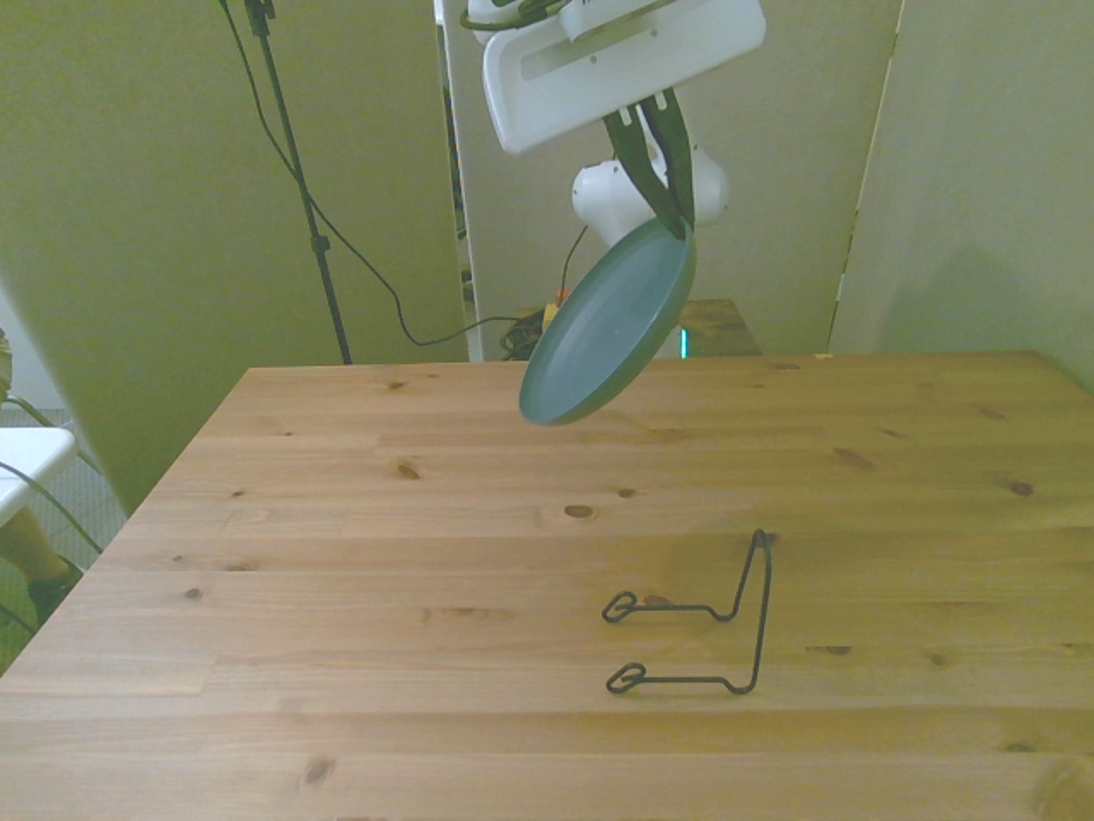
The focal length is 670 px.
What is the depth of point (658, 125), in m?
0.47
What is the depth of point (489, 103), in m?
0.45
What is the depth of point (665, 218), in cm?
49.2
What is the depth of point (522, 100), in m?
0.45
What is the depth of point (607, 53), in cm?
45.3
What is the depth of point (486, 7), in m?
0.43
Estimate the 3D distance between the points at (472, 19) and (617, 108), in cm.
11.3
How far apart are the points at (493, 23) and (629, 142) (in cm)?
12.0
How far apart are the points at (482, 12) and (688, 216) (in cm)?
19.4
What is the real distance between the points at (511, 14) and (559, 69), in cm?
4.5
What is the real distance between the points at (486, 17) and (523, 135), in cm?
7.4
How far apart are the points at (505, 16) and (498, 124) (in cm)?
6.4
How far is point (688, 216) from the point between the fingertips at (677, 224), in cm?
1.3
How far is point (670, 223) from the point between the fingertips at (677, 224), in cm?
1.4
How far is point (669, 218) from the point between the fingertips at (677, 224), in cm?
1.6
